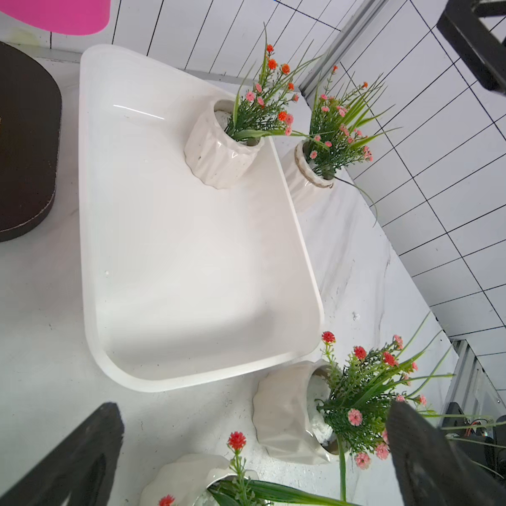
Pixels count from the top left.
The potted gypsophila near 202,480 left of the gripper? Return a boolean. True
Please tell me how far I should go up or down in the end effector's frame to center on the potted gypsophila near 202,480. Down: 0.133 meters.
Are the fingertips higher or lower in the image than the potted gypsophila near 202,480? Higher.
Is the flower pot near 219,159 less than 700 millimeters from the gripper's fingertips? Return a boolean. True
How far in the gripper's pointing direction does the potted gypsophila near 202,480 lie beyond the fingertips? 0.047 meters.
